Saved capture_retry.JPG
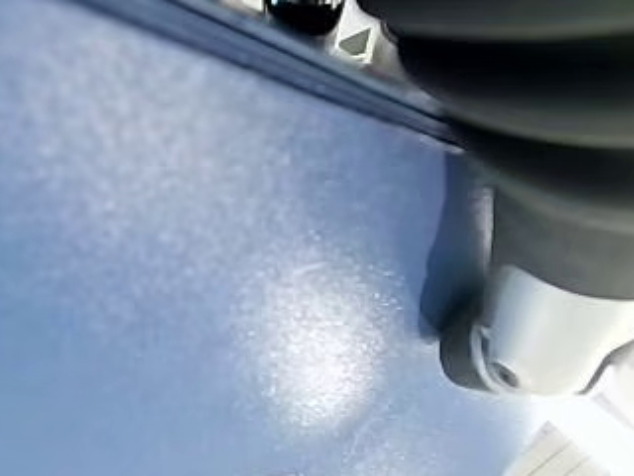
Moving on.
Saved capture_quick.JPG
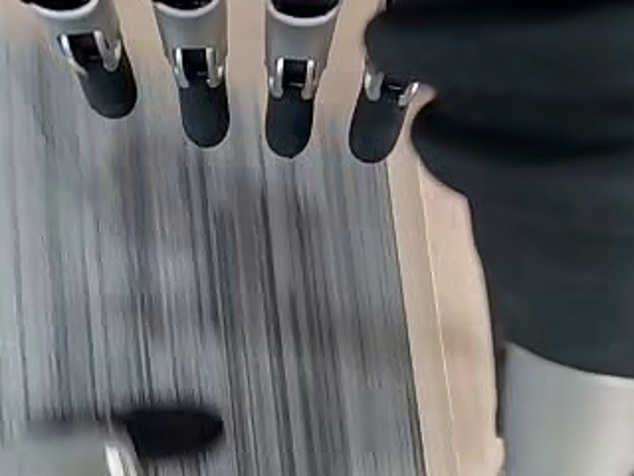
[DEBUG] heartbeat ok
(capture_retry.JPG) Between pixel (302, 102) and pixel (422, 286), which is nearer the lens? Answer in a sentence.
That's pixel (302, 102).
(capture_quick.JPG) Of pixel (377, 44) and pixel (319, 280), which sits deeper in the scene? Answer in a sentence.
That would be pixel (319, 280).
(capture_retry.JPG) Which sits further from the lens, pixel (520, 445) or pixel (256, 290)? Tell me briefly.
Probably pixel (520, 445).
